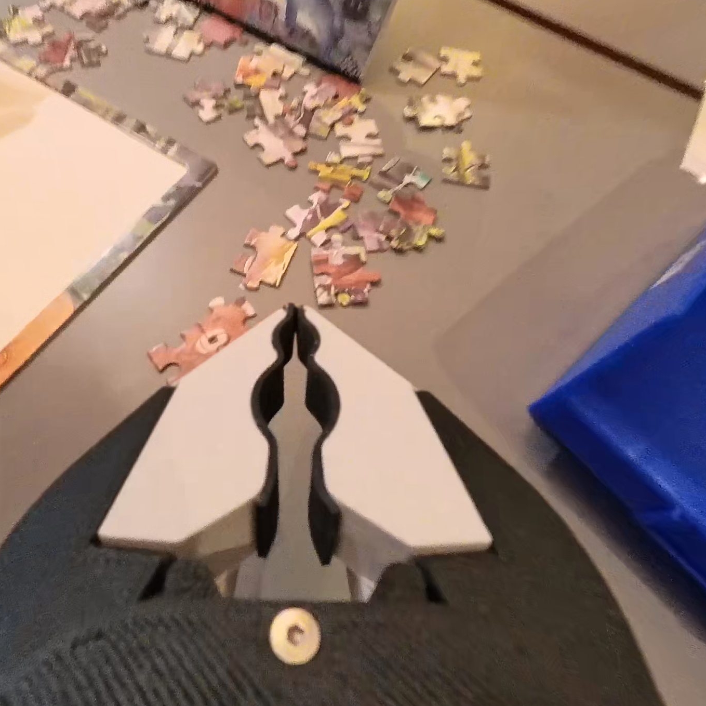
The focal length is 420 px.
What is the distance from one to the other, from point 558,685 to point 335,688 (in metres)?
0.024

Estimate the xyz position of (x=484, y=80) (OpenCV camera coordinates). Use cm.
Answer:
(10.2, -22.4, 35.8)

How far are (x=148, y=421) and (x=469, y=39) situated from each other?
43.5 cm

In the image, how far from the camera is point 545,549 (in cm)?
6.9

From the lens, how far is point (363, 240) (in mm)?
273

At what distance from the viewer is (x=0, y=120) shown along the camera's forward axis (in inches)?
9.72

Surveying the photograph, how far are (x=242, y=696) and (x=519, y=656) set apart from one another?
0.104ft

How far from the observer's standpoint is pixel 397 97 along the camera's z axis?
331mm

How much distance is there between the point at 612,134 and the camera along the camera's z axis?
0.361 metres

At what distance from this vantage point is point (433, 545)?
6.6cm

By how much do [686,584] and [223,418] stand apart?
256 mm

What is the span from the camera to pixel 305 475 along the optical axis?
20.8 centimetres

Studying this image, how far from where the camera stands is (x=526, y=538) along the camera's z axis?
6.9cm

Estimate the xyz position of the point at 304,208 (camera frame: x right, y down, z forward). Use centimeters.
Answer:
(-3.5, -9.6, 27.2)

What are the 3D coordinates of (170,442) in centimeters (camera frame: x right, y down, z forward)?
(-3.6, 1.7, 7.7)

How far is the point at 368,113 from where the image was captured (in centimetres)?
31.8

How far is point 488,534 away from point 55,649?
6.1 centimetres
